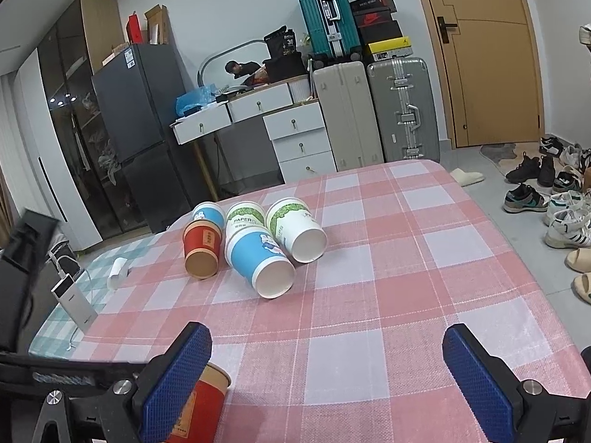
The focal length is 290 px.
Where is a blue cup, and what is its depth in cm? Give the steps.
Position in the image: (256, 256)
Edges: (243, 276), (279, 247)
Size in pixels = sqrt((279 - 243)^2 + (276 - 247)^2) = 46 px
Real size: about 5.6 cm
Distance = focal length * real size / size in pixels = 290 * 5.6 / 46 = 35.3 cm
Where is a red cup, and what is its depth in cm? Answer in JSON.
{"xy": [201, 237], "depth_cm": 42.0}
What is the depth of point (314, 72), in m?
1.392
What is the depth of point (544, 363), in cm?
16.7
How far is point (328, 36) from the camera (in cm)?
129.1
